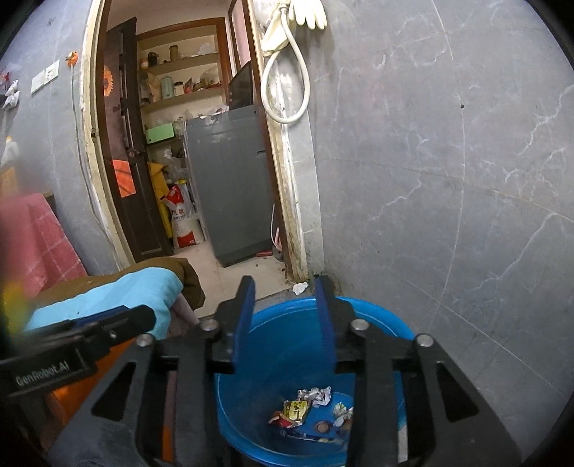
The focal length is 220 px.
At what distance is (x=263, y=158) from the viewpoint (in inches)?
44.14

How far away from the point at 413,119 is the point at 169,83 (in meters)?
1.98

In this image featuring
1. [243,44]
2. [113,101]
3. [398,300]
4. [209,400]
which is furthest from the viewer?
[243,44]

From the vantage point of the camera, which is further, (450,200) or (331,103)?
(331,103)

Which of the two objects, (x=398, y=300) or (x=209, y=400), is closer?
(x=209, y=400)

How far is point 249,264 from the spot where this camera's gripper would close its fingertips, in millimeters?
1137

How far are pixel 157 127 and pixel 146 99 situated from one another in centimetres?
34.5

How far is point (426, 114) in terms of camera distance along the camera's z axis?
32.3cm

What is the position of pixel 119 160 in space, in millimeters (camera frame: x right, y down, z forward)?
(-1106, -462, 1131)

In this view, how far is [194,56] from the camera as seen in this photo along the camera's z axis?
1.40 m

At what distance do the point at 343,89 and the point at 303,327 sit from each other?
603mm

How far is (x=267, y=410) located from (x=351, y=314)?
38.8cm

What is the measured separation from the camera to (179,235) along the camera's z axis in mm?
1537

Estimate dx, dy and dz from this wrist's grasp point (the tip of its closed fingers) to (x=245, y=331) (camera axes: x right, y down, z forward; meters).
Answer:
(-0.017, 0.007, -0.043)

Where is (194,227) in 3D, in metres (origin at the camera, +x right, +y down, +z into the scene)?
(-0.670, -0.011, 1.583)

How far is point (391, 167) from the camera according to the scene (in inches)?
18.45

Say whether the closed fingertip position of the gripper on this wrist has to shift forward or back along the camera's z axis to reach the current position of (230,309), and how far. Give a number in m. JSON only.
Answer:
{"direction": "back", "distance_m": 0.039}

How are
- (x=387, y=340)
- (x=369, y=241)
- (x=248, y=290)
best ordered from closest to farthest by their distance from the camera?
(x=387, y=340) < (x=248, y=290) < (x=369, y=241)

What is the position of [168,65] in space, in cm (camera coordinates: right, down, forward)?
(-102.2, -144.9, 135.1)

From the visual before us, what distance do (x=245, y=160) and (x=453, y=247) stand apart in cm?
99.6

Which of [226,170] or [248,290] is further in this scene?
[226,170]

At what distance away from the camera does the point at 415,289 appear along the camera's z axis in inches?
19.15

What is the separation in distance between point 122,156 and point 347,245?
1468mm

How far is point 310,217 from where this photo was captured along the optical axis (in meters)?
0.90

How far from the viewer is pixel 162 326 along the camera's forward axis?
7.37 inches

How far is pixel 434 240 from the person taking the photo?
0.40 metres

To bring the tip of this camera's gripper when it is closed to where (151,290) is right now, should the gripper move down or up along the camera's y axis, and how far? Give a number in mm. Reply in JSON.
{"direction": "down", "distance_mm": 35}
